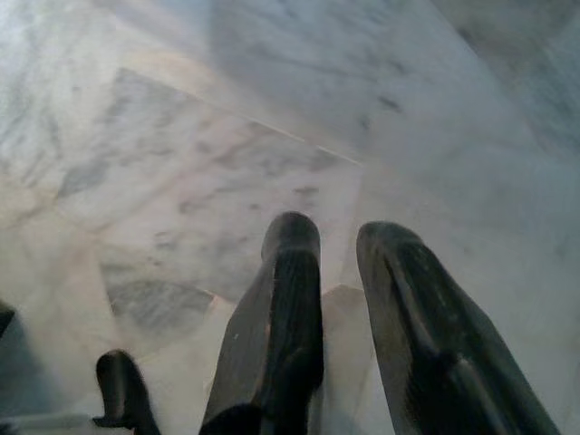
<question>Camera-to-pixel (211, 161) range? Tell me briefly.</question>
<answer>Close to 66.9 centimeters.</answer>
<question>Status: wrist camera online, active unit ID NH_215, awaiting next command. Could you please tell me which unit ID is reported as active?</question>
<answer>The active unit ID is NH_215.</answer>
<question>Depth reading at the marble floor located at (227, 119)? Tell me briefly.</question>
<answer>Estimated at 67.6 centimeters.</answer>
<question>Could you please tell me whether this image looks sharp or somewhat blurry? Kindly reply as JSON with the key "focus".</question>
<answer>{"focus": "somewhat blurry"}</answer>
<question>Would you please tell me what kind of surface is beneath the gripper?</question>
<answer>A marble-look tiled floor</answer>
<question>the depth at pixel (371, 64)? Answer in a sentence.</question>
<answer>That's 67.5 centimeters.</answer>
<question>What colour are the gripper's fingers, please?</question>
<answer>Black</answer>
